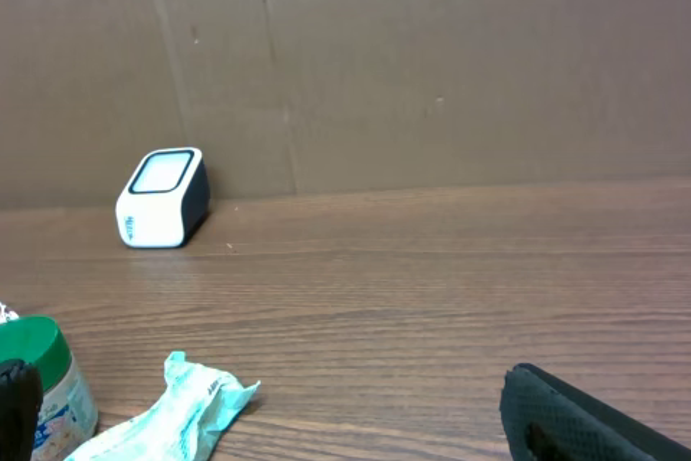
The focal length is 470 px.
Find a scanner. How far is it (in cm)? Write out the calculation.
Pixel: (160, 198)
Edge pixels: (118, 198), (209, 198)
Size in the image = 209 - 118 = 91 px
True size ~ 11.2 cm
Distance = focal length * true size / size in the image = 470 * 11.2 / 91 = 57.8 cm
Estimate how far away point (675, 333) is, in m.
0.324
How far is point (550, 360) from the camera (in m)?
0.321
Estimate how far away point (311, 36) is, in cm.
55.6
